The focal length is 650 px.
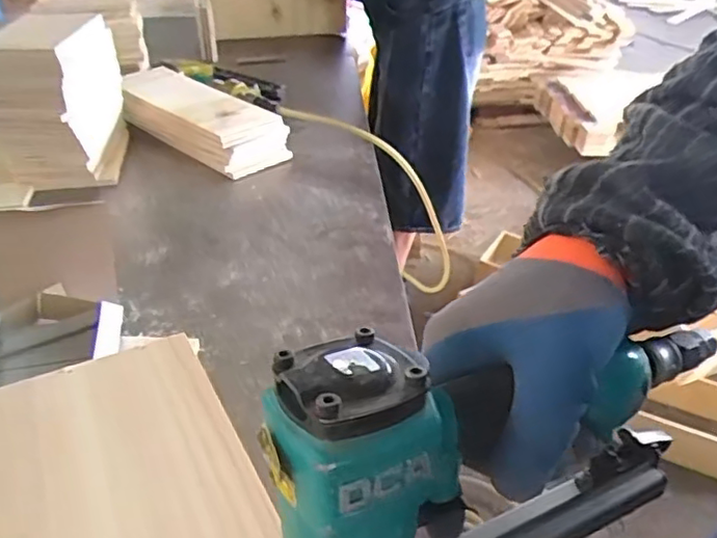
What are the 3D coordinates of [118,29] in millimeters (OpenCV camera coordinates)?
(-476, -476, 1296)

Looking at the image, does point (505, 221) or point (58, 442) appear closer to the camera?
point (58, 442)

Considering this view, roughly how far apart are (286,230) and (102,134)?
1.649 ft

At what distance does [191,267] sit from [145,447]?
40.6 cm

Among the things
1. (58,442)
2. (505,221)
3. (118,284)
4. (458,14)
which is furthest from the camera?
(505,221)

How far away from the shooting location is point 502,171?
2768 millimetres

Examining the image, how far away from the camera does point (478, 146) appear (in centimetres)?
287.2

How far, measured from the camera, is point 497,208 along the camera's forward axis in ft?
8.337

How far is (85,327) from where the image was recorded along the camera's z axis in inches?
25.68

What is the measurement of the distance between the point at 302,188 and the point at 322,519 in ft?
2.601

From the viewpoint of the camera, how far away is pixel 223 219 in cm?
88.5

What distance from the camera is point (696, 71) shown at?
36.2 centimetres

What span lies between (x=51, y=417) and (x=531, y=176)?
254.6cm

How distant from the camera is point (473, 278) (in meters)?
2.025

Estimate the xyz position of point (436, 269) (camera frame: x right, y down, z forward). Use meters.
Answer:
(0.274, 0.002, 2.276)

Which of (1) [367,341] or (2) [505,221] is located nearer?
(1) [367,341]

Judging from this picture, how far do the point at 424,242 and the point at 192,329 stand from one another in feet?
5.090

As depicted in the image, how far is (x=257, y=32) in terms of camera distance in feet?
5.583

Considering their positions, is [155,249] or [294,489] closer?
[294,489]

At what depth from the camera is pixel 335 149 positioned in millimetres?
1104

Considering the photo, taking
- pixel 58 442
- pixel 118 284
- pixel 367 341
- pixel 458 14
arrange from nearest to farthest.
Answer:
pixel 367 341 → pixel 58 442 → pixel 118 284 → pixel 458 14

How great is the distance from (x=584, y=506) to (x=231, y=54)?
1.443 metres

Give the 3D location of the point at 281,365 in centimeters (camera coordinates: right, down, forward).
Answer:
(-2.9, 3.7, 24.8)
